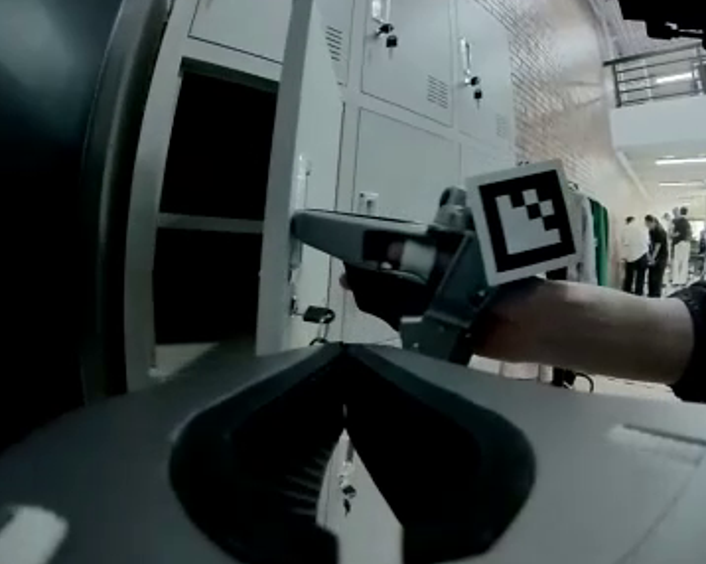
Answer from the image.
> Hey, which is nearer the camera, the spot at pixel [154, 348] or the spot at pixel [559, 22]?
spot at pixel [154, 348]
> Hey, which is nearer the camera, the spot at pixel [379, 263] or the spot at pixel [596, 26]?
spot at pixel [379, 263]
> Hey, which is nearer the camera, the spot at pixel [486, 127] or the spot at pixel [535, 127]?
spot at pixel [486, 127]
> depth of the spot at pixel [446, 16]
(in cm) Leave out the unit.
51.9
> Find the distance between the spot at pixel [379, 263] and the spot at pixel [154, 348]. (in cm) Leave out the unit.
34.7
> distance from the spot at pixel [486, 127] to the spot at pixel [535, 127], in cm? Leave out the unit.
151.8
